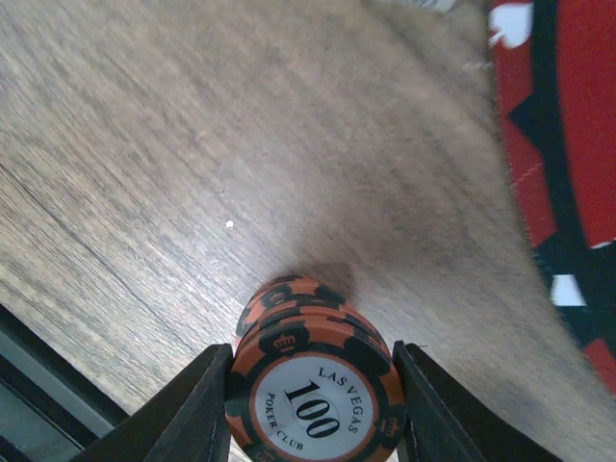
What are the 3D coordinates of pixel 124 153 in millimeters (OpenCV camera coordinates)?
(-69, -29, 142)

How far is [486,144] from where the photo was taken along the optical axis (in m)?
0.132

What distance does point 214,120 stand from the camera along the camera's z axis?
138 millimetres

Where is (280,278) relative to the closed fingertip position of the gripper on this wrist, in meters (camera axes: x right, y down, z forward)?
(-0.011, -0.017, 0.046)

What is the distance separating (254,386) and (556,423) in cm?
13.1

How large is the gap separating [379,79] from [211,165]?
0.068 meters

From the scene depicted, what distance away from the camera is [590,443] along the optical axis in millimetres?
143

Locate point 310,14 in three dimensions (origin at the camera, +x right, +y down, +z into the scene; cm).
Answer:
(0.1, -7.6, 13.0)

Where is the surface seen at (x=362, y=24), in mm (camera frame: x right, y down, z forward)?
(20, -72, 130)

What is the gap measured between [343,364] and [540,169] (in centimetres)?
10.2

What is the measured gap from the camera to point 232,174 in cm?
14.0

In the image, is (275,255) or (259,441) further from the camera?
(275,255)

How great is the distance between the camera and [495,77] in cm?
12.7

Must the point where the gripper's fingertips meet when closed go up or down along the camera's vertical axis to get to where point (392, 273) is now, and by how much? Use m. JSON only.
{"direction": "up", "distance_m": 0.018}

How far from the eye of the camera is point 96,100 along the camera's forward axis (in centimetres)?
14.0

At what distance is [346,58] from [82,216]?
11.7 centimetres

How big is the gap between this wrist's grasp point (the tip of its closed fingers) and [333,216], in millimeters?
60

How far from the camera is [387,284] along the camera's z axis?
0.141m

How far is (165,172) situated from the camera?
0.142m

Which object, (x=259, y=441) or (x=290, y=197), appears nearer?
(x=259, y=441)

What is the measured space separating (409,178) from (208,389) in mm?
98

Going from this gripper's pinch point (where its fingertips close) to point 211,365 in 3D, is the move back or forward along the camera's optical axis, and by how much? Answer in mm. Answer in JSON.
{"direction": "back", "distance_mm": 17}

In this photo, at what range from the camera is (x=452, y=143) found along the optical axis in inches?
5.22

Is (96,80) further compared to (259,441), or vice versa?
(96,80)

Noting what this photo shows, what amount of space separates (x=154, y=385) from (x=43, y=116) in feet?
0.376
